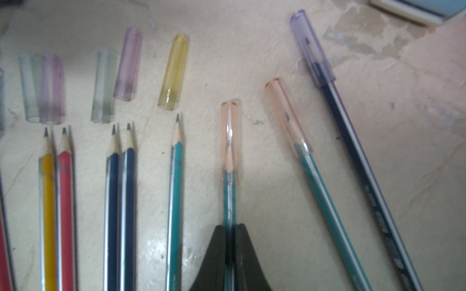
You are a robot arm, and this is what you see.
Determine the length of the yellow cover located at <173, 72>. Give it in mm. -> 52 mm
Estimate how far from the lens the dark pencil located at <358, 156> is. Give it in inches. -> 3.7 in
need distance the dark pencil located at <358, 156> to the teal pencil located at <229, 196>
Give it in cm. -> 7.9 cm
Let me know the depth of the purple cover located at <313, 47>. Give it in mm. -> 103 mm
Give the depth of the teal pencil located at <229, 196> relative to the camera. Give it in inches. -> 4.0 in
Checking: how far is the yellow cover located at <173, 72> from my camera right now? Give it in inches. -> 4.2 in
